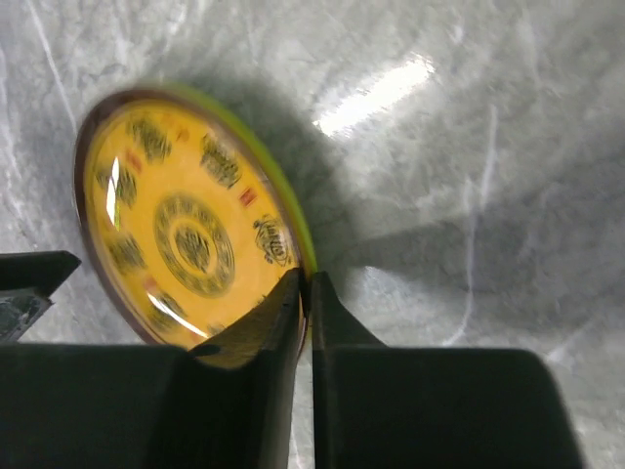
(1) Can you tell how far pixel (517,123) is from the camera, in millimeters? Number only.
Solution: 108
(2) Pixel (104,134): less than 100 millimetres from camera?
Solution: No
(3) Which of the two, pixel (460,44) or pixel (137,17), is further from the camera?
Solution: pixel (137,17)
(4) Estimate depth: pixel (248,288). I need it in millimeters. Number only.
Solution: 179
(5) Can you measure pixel (67,326) to pixel (517,123), in millimeters? Number only.
Solution: 424
